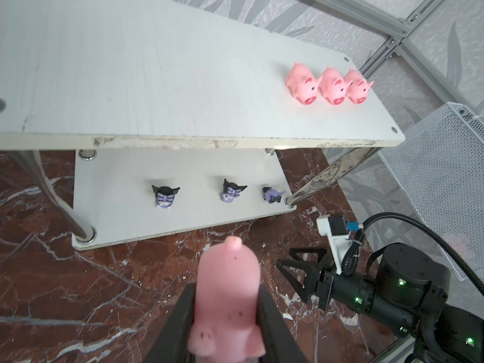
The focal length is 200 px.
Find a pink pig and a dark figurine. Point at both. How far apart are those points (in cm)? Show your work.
Pink pig: pixel (225, 338), depth ≈ 7.3 cm
Dark figurine: pixel (165, 193), depth ≈ 38.4 cm
Difference in the image plane ≈ 12.4 cm
Depth difference = 38.4 - 7.3 = 31.1 cm
Straight-line distance = sqrt(difference in the image plane^2 + depth difference^2) = sqrt(12.4^2 + 31.1^2) = 33.5 cm
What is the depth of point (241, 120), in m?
0.20
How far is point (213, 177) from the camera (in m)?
0.50
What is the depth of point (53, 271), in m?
0.37
